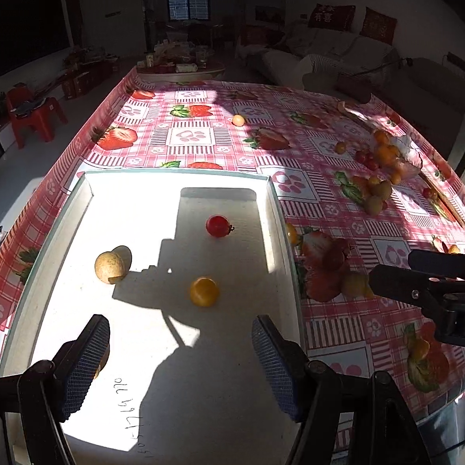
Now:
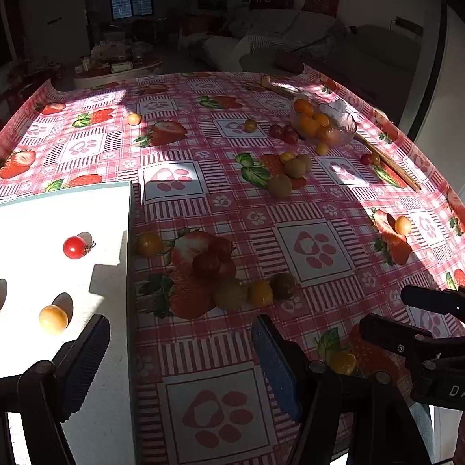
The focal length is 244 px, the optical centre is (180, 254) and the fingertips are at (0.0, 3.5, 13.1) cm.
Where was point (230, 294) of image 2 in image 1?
[353, 286]
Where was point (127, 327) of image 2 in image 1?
[296, 307]
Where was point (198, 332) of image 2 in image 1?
[328, 313]
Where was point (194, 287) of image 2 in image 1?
[320, 276]
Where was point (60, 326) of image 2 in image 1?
[212, 299]
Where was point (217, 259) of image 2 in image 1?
[343, 256]
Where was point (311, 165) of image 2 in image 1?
[390, 192]
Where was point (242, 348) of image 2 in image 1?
[358, 330]
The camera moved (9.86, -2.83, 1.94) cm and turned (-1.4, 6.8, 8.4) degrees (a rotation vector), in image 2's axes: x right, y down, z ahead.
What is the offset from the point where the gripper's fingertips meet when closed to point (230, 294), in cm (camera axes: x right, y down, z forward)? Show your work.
Match in image 1: (353, 286)
Lens distortion: too large to triangulate
Depth by eye ≈ 16.7 cm
Right of the camera ≈ 3.6 cm
Down from the camera ≈ 2.9 cm
From the fingertips = (right, down, depth) − fingertips = (3.6, 2.9, 16.7) − (0.0, 3.5, 13.1) = (3.6, -0.6, 3.6) cm
Between the fingers? no
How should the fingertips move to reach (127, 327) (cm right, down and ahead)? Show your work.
Match in image 1: (296, 307)
Lens distortion: too large to triangulate
Depth by eye ≈ 14.2 cm
Right of the camera ≈ -3.3 cm
Down from the camera ≈ 4.5 cm
From the fingertips = (right, down, depth) − fingertips = (-3.3, 4.5, 14.2) − (0.0, 3.5, 13.1) = (-3.3, 1.0, 1.1) cm
Between the fingers? maybe
